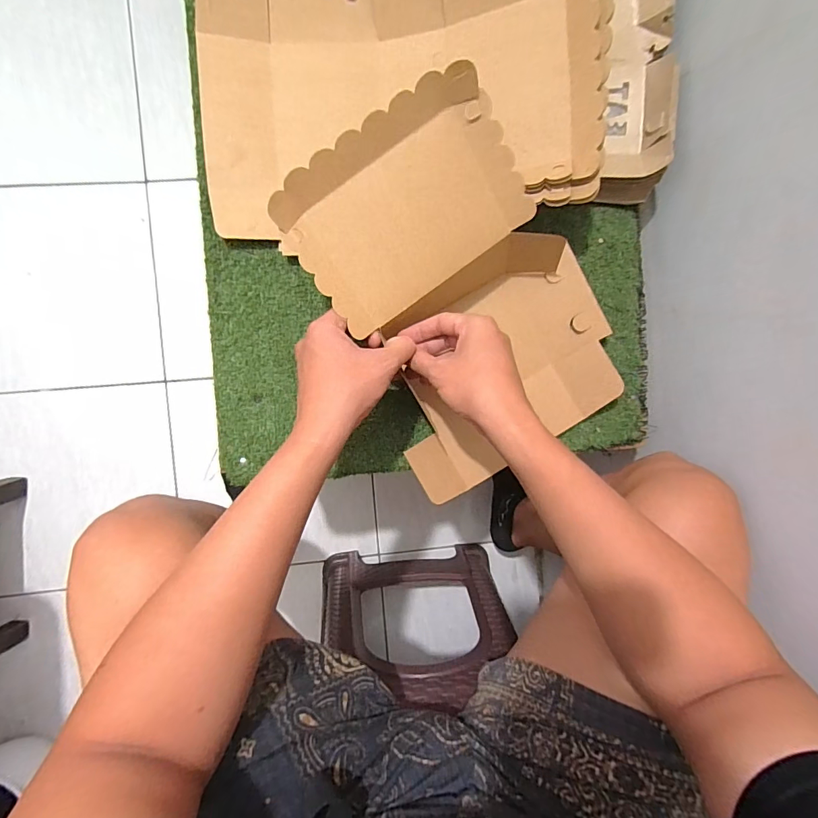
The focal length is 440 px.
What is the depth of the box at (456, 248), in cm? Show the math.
Opposite edges: (372, 112), (558, 436)
Physical size: about 38.1 cm
Size in the image = sqrt((558 - 372)^2 + (436 - 112)^2) = 374 px
Depth = focal length * physical size / size in the image = 440 * 38.1 / 374 = 44.8 cm
